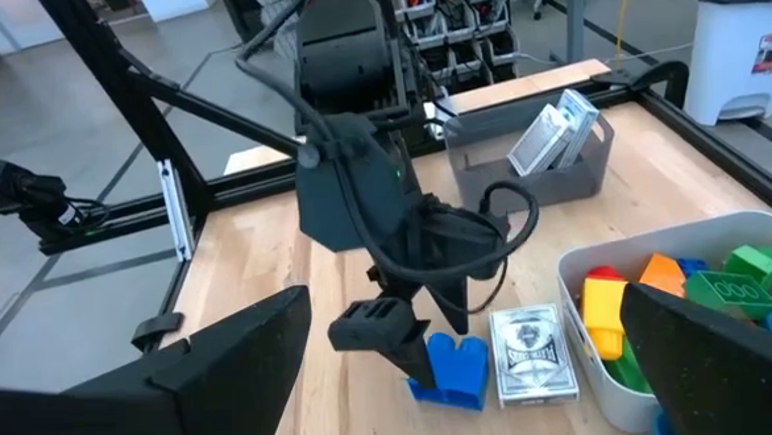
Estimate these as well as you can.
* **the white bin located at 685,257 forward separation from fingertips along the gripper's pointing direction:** 26 cm
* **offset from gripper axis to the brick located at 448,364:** 1 cm to the right and 19 cm down
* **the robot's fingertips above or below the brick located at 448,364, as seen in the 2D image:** Above
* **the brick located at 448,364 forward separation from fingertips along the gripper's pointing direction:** 21 cm
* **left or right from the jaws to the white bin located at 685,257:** Right
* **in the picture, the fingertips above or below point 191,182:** Below
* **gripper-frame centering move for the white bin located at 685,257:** 23 cm to the right and 11 cm down
